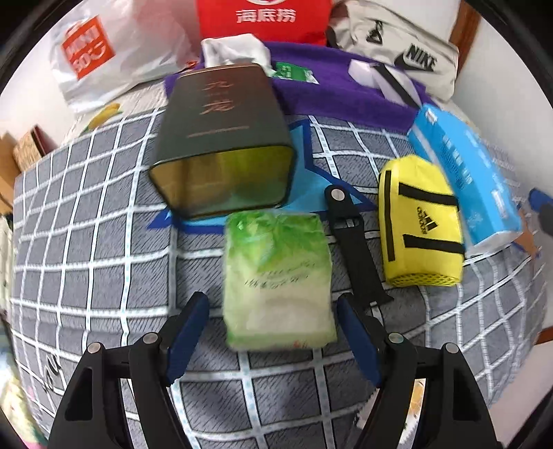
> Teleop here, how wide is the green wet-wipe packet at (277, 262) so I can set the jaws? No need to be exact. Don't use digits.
six centimetres
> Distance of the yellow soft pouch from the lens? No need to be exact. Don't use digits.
twelve centimetres
